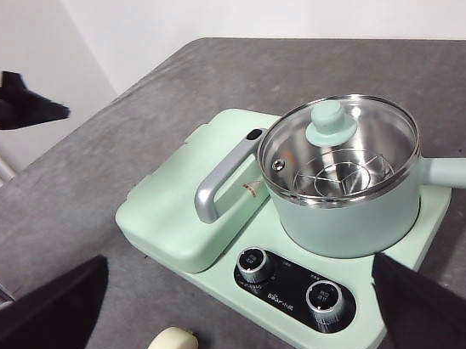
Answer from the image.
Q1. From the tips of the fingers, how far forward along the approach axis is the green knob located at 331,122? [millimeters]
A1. Still 231 mm.

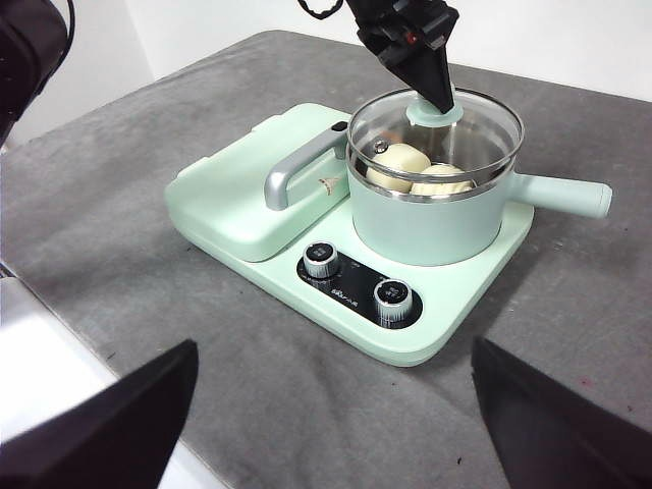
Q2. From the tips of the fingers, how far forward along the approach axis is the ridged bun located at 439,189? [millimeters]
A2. Still 275 mm.

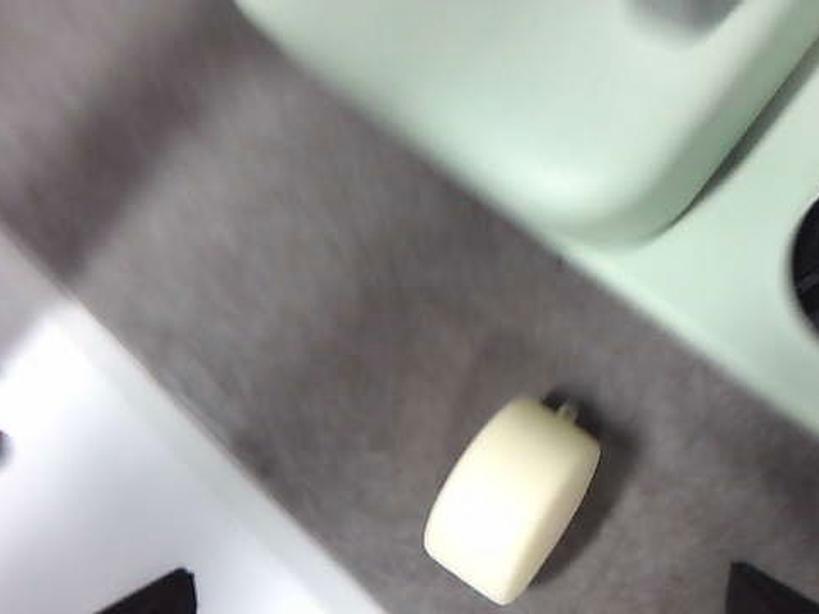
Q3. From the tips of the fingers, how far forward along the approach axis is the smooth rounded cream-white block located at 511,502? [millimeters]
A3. Still 100 mm.

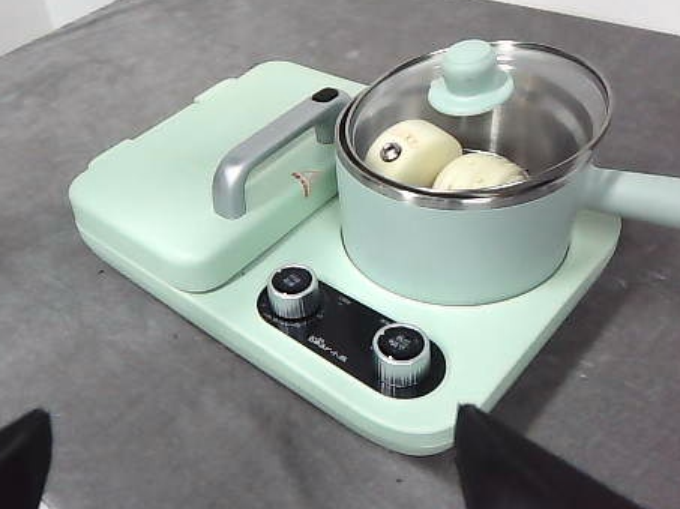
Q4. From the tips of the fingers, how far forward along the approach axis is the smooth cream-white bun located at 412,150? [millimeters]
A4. Still 336 mm.

